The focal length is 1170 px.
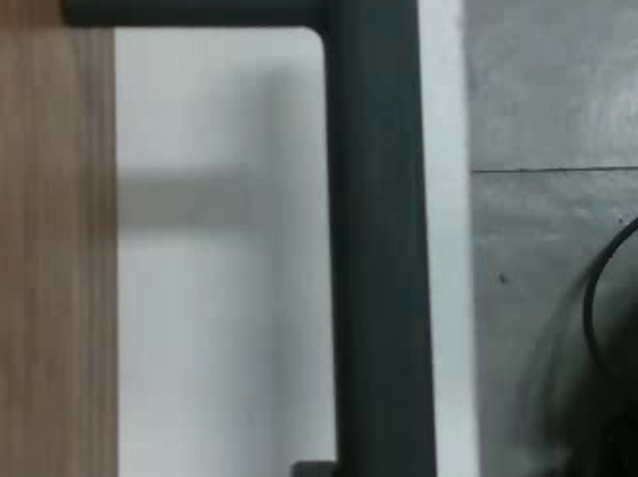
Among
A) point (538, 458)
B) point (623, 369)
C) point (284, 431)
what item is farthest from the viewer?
point (538, 458)

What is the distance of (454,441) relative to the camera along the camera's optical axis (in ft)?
0.848

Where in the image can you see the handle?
[377, 212]

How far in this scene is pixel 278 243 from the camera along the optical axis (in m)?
0.266

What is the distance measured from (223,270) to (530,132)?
64.0 cm

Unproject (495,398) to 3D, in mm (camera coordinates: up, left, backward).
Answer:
(-117, -129, -846)

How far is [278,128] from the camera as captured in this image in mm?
270

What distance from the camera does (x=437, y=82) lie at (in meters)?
0.271

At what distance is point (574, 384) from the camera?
846 mm

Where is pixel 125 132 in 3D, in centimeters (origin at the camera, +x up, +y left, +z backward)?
(2.4, 4.4, -27.0)

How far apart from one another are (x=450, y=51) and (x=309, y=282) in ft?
0.206

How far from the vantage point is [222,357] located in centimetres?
26.3

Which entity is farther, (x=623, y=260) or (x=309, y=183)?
(x=623, y=260)

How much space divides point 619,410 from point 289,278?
488 millimetres

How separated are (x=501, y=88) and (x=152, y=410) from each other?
659 millimetres

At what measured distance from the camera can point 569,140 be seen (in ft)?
2.861

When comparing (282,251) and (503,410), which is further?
(503,410)

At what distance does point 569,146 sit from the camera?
87.1cm
